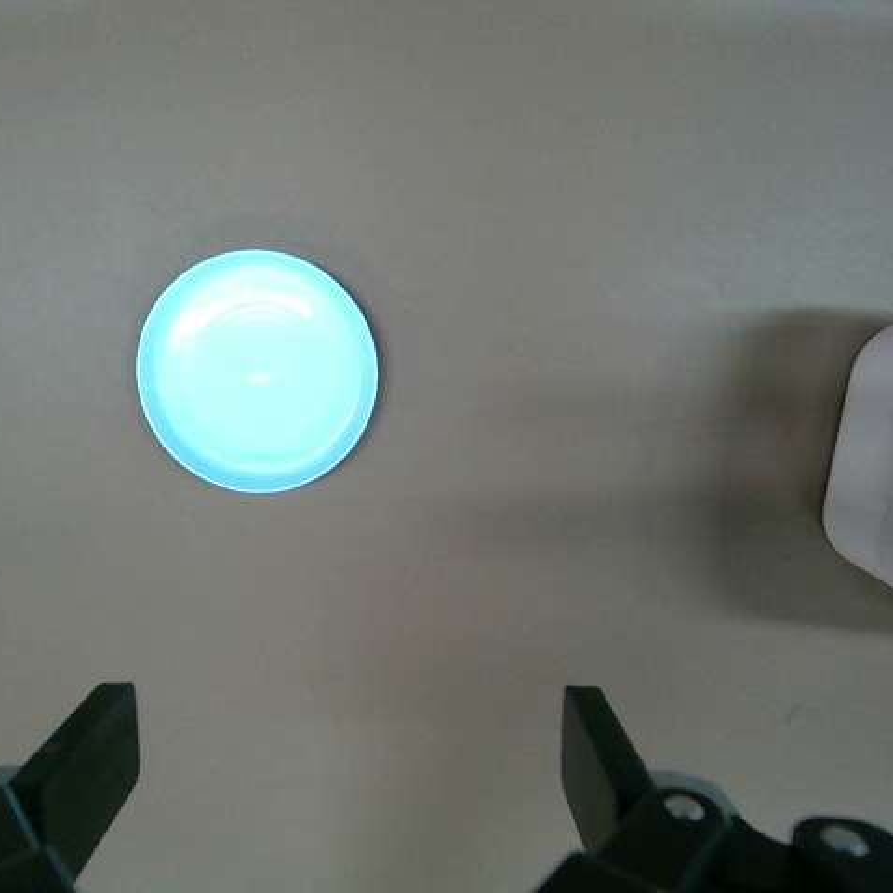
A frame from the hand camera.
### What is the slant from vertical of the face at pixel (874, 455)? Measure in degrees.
6

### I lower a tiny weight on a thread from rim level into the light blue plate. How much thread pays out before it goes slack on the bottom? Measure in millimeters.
10

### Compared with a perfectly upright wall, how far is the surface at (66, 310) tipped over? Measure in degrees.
90

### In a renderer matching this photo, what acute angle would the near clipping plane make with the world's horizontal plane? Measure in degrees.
9

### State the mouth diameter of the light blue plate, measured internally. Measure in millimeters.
172

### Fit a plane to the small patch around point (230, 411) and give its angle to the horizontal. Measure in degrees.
1

